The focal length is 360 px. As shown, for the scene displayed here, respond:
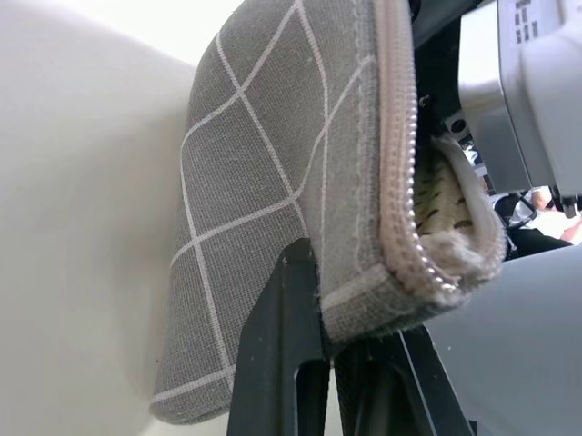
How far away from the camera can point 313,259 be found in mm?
71

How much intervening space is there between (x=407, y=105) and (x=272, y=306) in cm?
4.2

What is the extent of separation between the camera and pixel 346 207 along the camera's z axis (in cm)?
6.2

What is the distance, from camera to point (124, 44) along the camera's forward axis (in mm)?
192

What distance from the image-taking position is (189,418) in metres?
0.100

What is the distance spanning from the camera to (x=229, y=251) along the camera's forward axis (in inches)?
4.23

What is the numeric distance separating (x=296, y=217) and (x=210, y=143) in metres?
0.048

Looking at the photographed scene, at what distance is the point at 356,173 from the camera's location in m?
0.061

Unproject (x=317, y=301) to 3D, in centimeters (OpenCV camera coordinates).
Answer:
(0.5, 1.5, 6.4)

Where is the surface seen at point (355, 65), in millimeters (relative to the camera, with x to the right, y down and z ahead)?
(12, -29, 68)

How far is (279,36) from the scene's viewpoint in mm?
109

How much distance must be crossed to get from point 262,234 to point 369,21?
61 millimetres

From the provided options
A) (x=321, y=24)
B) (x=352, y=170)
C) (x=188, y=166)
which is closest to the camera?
(x=352, y=170)

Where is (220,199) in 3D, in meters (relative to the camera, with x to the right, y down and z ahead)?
(-0.023, -0.006, 0.116)

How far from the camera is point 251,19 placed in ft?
0.402

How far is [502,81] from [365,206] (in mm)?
57

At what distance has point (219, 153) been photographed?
4.89 inches

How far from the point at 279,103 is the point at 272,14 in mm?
29

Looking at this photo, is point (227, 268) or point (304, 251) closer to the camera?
point (304, 251)

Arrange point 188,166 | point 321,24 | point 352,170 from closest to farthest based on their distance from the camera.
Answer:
point 352,170, point 321,24, point 188,166

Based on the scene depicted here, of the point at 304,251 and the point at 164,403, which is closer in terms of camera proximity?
the point at 304,251
